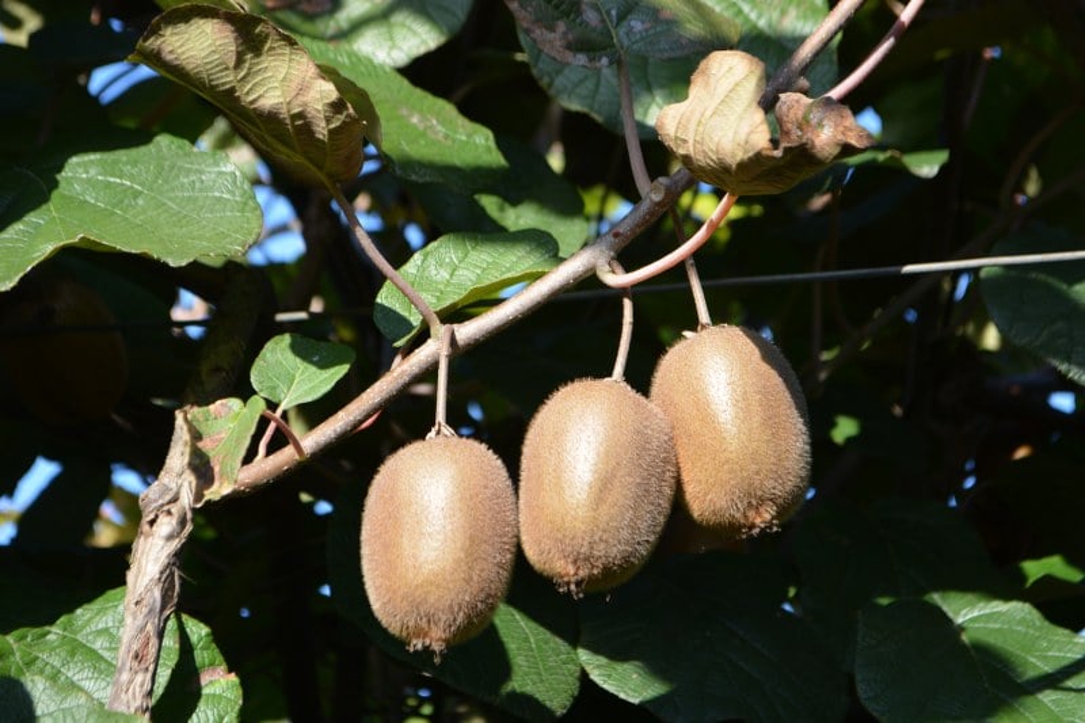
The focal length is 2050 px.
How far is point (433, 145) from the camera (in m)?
0.840
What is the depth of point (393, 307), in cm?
72.9
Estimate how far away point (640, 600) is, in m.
0.858
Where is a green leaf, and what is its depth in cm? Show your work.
Location: (709, 643)
Opposite edges: (582, 616), (842, 676)
Apparent size = √((842 − 582)² + (676 − 616)²) = 267 px
Actual size ≈ 10.9 cm
Distance = focal length × actual size ÷ apparent size = 2050 × 10.9 ÷ 267 = 83.7 cm
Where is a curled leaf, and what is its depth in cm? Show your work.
Location: (745, 132)
Opposite edges: (661, 113), (872, 143)
Apparent size = √((872 − 661)² + (143 − 113)²) = 213 px
Actual size ≈ 6.4 cm
Distance = focal length × actual size ÷ apparent size = 2050 × 6.4 ÷ 213 = 61.6 cm
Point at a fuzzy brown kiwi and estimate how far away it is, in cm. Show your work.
Location: (440, 540)
Opposite edges: (426, 646), (450, 437)
Apparent size = √((450 − 426)² + (646 − 437)²) = 210 px
Actual size ≈ 6.5 cm
Distance = focal length × actual size ÷ apparent size = 2050 × 6.5 ÷ 210 = 63.5 cm
